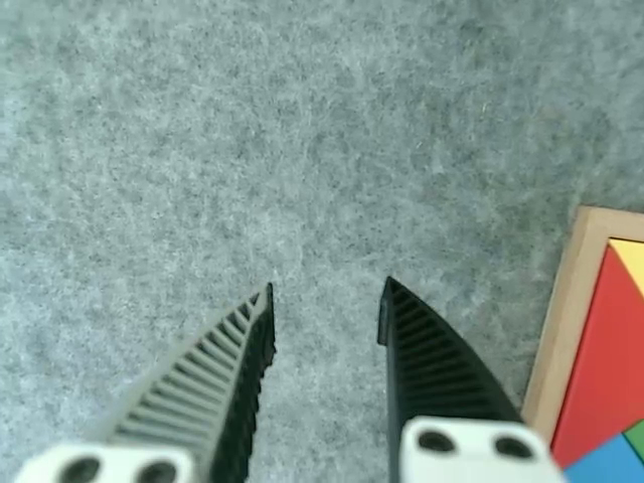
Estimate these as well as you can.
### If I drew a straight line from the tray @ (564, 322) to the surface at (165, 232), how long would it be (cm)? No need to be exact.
Best guess: 14 centimeters.

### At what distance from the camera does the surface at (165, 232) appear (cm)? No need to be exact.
Estimated at 16 centimeters.

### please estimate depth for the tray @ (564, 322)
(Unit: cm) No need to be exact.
Looks like 16 centimeters.

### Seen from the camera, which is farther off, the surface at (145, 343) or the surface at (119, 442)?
Probably the surface at (145, 343).

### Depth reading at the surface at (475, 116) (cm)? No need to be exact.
It's roughly 15 centimeters from the lens.

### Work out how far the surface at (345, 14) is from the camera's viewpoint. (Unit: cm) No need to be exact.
About 14 centimeters from the camera.

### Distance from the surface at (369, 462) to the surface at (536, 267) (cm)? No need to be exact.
My estimate is 10 centimeters.

